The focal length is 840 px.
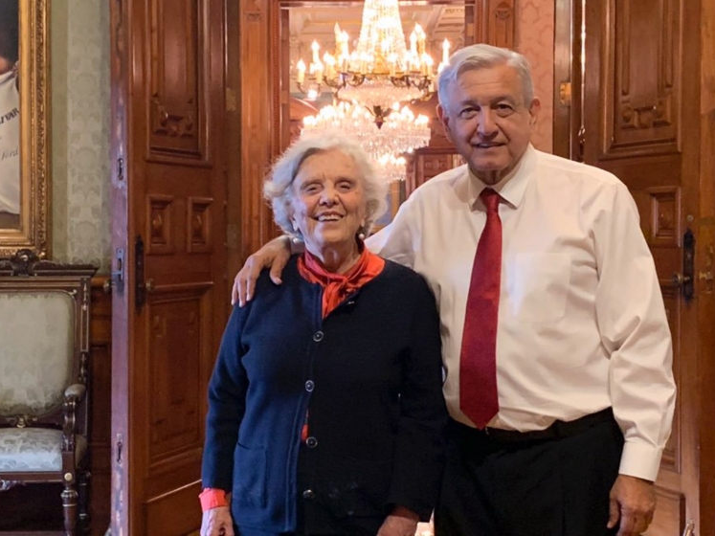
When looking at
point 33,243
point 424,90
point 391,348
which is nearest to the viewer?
point 391,348

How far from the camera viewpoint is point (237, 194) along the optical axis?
11.9 ft

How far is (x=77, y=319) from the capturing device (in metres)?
3.67

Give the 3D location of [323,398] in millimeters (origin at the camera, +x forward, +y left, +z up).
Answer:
(1651, 66, -256)

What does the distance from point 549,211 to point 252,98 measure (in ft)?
9.91

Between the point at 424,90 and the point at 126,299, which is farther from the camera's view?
the point at 424,90

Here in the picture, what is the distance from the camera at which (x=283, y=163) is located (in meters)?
1.81

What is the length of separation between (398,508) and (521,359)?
386 millimetres

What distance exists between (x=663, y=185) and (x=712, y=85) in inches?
15.1

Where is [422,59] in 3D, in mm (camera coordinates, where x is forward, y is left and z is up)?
(5933, -458, 1466)

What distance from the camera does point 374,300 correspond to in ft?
5.60

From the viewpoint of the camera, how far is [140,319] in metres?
3.09

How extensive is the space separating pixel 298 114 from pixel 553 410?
357 inches

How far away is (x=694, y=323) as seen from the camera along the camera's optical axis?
9.63 feet

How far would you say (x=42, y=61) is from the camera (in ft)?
12.5

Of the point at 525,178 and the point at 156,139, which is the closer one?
the point at 525,178

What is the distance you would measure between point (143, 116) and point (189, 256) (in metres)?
0.61

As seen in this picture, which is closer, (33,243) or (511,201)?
(511,201)

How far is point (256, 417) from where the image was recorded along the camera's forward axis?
172 centimetres

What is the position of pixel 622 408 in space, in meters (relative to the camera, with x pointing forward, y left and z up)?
(1.68, -0.53, -0.28)

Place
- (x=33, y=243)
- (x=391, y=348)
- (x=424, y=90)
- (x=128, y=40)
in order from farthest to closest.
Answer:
(x=424, y=90) > (x=33, y=243) > (x=128, y=40) > (x=391, y=348)

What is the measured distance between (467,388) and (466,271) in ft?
0.81

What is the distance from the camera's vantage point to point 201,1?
345cm
